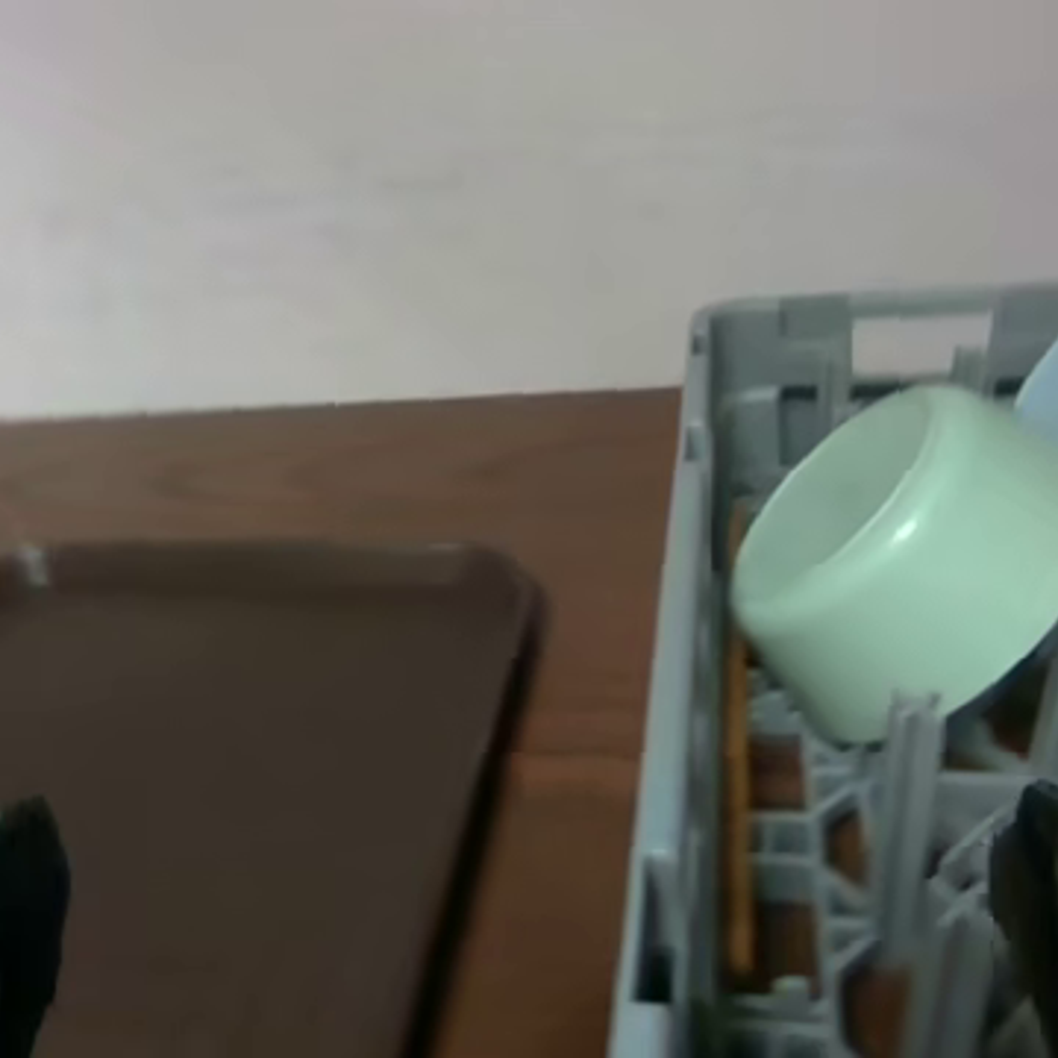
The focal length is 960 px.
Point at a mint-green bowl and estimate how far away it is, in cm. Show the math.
Position in the image: (924, 539)
Edges: (782, 677), (1045, 438)
Apparent size = sqrt((1045 - 782)**2 + (677 - 438)**2) = 355 px
Actual size ~ 10.0 cm
Depth = focal length * actual size / apparent size = 960 * 10.0 / 355 = 27.0 cm
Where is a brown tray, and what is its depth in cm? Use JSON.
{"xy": [239, 695], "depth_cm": 39.1}
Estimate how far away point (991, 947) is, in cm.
17.2
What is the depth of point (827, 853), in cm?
28.2
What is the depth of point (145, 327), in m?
0.647
